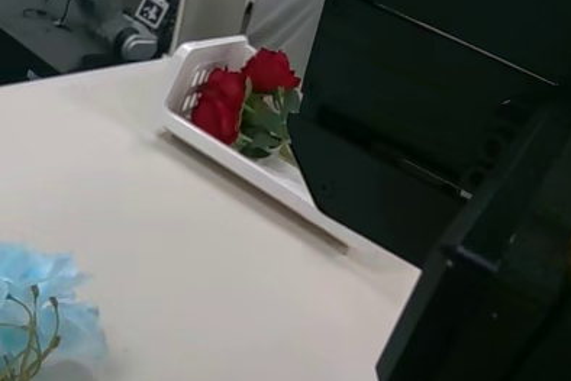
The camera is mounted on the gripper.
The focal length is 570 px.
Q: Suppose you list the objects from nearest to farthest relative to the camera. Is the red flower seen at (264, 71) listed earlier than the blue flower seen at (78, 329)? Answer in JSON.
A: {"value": "no"}
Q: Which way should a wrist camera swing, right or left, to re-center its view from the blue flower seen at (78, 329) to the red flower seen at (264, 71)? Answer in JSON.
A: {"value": "right"}
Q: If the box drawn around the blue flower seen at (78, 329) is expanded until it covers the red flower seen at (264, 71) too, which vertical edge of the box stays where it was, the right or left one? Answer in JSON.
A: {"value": "left"}
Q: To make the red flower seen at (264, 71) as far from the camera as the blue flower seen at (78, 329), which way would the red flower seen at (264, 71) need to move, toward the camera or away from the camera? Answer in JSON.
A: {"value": "toward the camera"}
